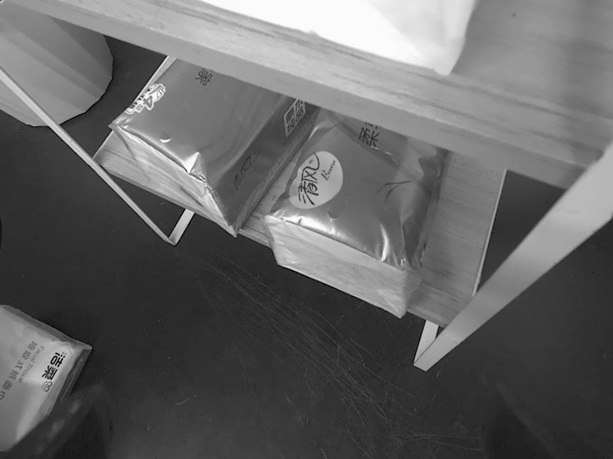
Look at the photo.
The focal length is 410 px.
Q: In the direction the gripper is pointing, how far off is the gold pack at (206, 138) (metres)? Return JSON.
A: {"estimate_m": 0.159}
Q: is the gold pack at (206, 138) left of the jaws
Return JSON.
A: {"estimate": true}
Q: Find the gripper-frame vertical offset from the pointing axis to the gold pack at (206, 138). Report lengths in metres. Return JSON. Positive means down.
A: {"down_m": -0.007}
